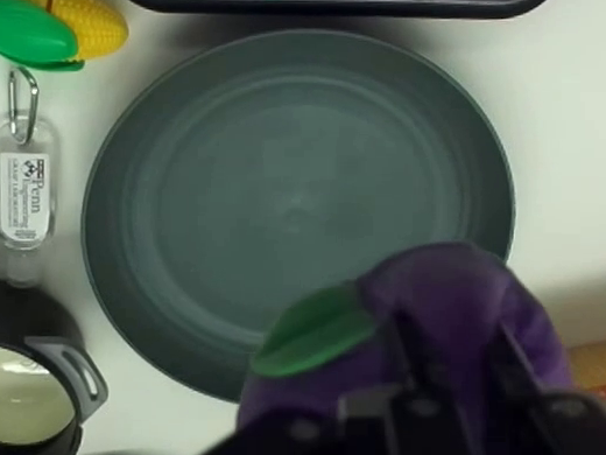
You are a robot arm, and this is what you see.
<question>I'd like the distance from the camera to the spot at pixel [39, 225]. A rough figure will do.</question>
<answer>19 inches, roughly.</answer>
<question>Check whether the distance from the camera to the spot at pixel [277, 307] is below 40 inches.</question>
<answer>yes</answer>
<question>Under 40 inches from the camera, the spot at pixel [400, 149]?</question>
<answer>yes</answer>
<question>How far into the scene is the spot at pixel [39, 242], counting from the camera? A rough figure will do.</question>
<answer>The camera is 20 inches from the spot at pixel [39, 242].</answer>
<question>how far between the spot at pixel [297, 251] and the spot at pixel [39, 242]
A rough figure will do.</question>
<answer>Just about 6 inches.</answer>
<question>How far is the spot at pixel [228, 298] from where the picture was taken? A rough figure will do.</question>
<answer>Roughly 22 inches.</answer>
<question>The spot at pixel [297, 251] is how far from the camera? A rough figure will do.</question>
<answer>That's 21 inches.</answer>
